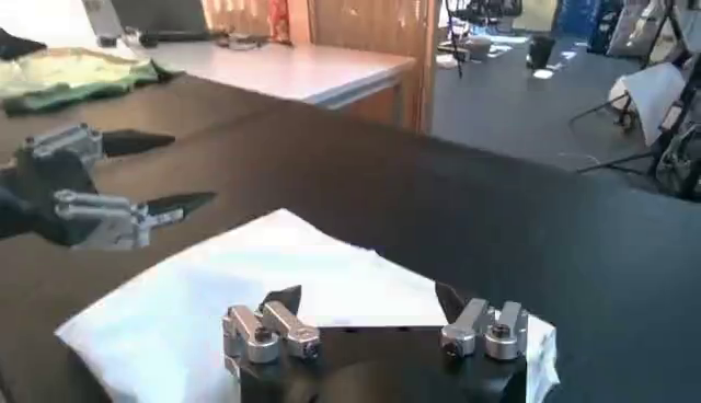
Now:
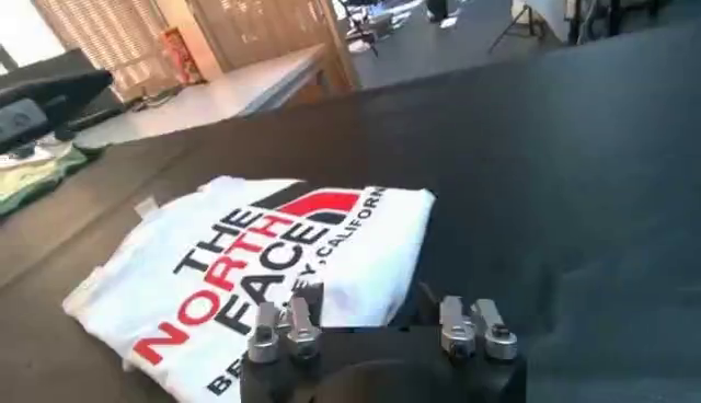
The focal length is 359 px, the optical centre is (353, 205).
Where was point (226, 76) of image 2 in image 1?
[311, 48]
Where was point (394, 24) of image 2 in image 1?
[491, 53]
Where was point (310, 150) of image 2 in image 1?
[358, 178]
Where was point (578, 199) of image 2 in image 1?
[586, 377]
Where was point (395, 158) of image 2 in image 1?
[433, 231]
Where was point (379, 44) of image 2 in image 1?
[467, 66]
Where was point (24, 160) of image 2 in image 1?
[104, 50]
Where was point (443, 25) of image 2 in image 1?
[537, 75]
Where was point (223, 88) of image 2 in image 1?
[305, 62]
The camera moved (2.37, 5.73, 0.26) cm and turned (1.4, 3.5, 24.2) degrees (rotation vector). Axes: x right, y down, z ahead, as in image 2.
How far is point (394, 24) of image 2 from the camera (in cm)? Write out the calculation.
Same point in image 1: (491, 53)
Lens distortion: small
Without the rotation = (491, 53) rotated by (-1.4, -3.5, -24.2) degrees = (396, 28)
Disparity in y = 28 - 24 = 4 px, too small to triangulate
Depth by eye ~ 541.1 cm
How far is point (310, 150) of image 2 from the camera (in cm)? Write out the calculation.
Same point in image 1: (358, 178)
Lens distortion: small
Without the rotation = (358, 178) rotated by (-1.4, -3.5, -24.2) degrees = (327, 191)
Disparity in y = 191 - 150 = 41 px
Pixels from centre = 191 - 205 = -14 px
Depth = (focal length * move down - pixels from centre * move ahead) / disparity = (359 * 5.73 - (-14) * 0.26) / 41 = (2057.07 - (-3.64)) / 41 = 2060.71 / 41 = 50.3 cm
